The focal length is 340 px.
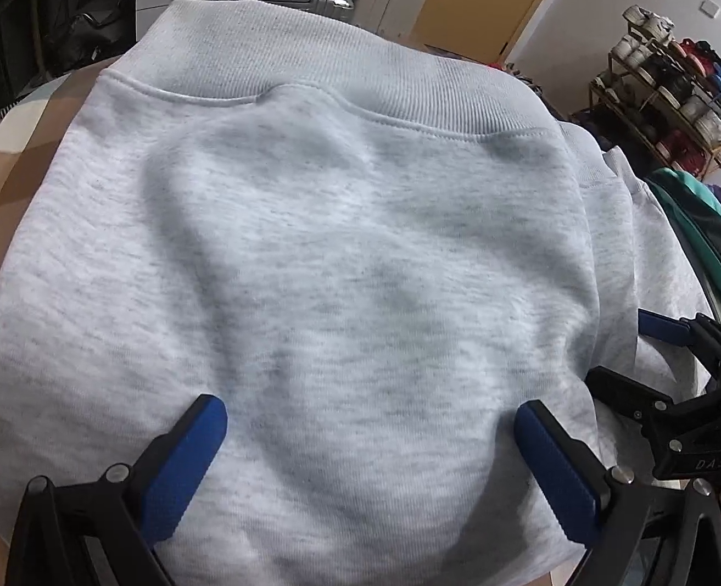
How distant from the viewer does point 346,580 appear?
8.2cm

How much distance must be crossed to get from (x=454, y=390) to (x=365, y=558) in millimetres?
64

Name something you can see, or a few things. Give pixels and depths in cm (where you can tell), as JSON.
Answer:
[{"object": "green bag", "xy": [711, 241]}, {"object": "light grey sweatshirt", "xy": [305, 274], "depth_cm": 11.9}]

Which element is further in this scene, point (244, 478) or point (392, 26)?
point (392, 26)

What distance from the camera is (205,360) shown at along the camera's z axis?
4.22 inches

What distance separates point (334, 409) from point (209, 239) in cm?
7.4

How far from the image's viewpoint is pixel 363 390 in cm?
10.4

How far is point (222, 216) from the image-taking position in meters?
0.12

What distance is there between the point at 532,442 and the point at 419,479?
0.04 m

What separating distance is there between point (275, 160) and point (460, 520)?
0.507 feet

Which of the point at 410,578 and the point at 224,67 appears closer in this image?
the point at 410,578

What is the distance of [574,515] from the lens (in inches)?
2.26

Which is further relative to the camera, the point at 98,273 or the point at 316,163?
the point at 316,163

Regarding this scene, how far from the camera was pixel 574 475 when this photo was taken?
0.203 ft

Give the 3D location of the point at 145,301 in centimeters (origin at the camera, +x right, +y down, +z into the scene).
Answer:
(-8.0, 0.2, 10.7)

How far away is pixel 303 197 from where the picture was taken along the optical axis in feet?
0.44

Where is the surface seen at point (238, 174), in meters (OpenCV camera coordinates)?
(-0.050, -0.049, 0.127)

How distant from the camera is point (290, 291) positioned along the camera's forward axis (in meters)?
0.12
